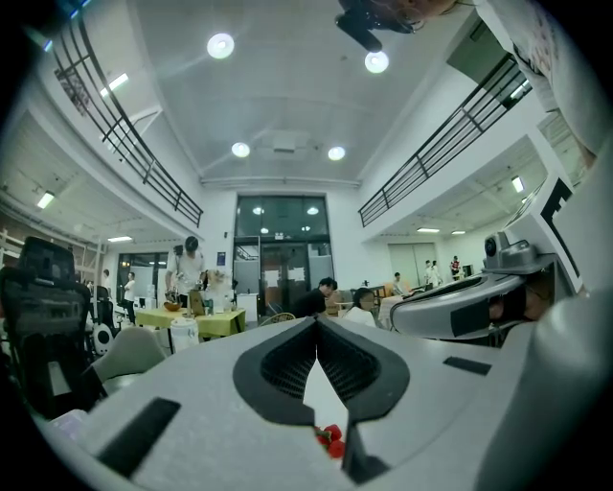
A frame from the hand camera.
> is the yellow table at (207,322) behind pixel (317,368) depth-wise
Yes
